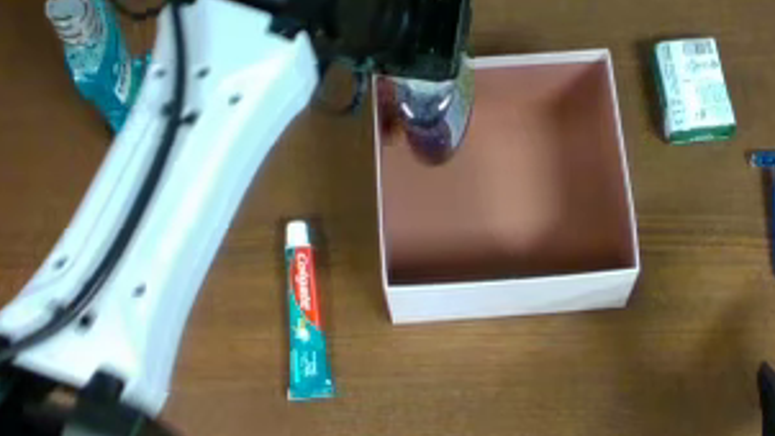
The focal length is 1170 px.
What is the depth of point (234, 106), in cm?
49.1
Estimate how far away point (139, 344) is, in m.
0.454
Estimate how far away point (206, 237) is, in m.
0.495
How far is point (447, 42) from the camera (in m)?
0.685
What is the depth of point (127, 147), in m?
0.483
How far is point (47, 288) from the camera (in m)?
0.459
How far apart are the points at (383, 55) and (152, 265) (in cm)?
25.3
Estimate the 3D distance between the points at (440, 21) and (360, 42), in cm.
6.9
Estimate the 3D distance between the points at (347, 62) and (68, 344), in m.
0.299
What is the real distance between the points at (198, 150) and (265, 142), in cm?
4.8
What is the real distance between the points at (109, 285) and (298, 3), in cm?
14.4
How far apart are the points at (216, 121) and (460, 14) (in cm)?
23.1
